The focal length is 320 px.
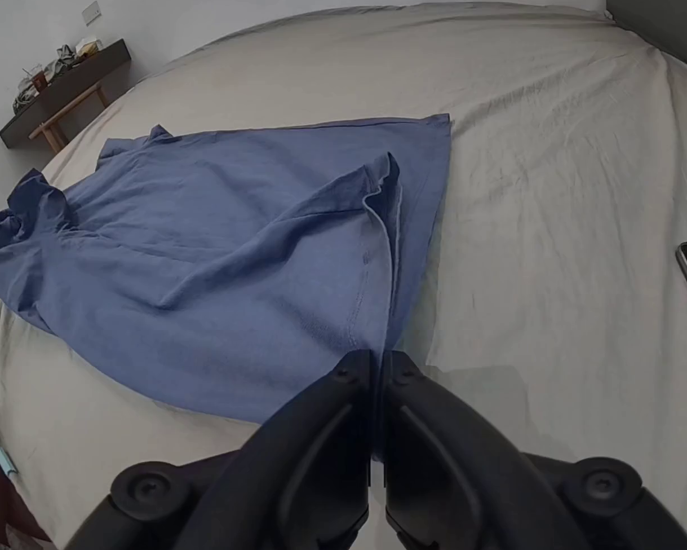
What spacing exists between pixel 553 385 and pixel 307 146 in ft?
1.121

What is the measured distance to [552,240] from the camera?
8.50 inches

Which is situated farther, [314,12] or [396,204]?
[314,12]

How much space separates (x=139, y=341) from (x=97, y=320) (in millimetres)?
76

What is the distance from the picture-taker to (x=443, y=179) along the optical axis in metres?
0.276

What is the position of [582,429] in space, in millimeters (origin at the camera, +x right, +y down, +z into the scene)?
(135, 98, 141)

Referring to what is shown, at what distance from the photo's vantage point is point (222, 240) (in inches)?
11.36

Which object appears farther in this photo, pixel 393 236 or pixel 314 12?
pixel 314 12

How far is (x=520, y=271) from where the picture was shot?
21.0 cm

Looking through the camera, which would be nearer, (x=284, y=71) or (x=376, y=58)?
(x=376, y=58)

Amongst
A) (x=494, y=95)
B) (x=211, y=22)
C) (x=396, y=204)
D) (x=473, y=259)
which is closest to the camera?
(x=473, y=259)

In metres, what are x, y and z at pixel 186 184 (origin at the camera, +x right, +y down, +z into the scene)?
(-0.205, -0.109, 0.371)

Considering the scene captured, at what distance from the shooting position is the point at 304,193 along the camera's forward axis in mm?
297

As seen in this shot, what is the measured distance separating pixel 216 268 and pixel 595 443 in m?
0.294

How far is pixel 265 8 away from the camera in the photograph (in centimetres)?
97.9

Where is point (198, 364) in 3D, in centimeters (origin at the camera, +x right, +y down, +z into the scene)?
(-10.4, 6.6, 21.4)

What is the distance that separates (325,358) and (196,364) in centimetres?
9.9

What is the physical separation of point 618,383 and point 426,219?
0.189 meters

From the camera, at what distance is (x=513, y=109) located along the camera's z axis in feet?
1.072

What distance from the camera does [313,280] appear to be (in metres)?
0.226

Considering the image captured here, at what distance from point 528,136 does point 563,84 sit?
0.608 ft

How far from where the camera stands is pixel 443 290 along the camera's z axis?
0.219 metres

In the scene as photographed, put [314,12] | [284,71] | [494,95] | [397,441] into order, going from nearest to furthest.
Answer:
[397,441], [494,95], [284,71], [314,12]
